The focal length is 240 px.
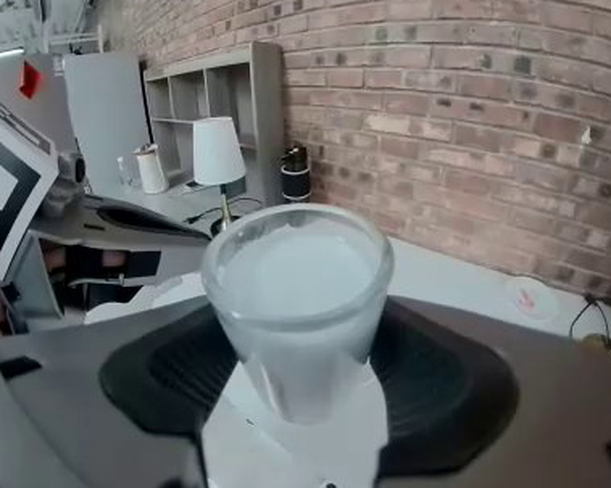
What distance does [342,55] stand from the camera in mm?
521

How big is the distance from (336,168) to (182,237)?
25.17 inches

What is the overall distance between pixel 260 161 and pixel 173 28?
0.998m

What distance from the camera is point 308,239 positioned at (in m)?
0.083

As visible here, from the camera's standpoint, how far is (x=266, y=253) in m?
0.082

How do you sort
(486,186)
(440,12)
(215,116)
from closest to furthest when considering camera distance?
(440,12) → (486,186) → (215,116)

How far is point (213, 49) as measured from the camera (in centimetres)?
77.0

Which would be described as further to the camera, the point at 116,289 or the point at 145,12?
the point at 145,12

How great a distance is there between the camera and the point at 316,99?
0.640m

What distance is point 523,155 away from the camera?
412 millimetres

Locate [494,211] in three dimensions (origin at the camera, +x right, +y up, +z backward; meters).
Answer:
(0.467, 0.057, -0.518)

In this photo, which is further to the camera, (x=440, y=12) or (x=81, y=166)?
(x=440, y=12)

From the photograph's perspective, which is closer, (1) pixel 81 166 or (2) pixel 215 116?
(1) pixel 81 166

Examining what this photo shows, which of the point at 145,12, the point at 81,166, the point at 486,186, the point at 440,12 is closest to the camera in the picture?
the point at 81,166

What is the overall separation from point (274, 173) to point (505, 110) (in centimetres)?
69.4

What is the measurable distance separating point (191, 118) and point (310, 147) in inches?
25.33

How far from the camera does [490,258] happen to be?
0.582m

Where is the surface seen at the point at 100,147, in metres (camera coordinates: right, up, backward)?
(-1.304, 0.533, -1.184)

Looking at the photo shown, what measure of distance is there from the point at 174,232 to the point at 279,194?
0.725 m

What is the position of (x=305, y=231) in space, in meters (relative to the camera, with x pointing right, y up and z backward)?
(0.000, 0.004, -0.085)

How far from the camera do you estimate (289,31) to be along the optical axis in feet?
1.832

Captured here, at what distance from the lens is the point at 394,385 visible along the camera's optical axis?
90 mm

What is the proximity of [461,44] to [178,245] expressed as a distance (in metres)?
0.631
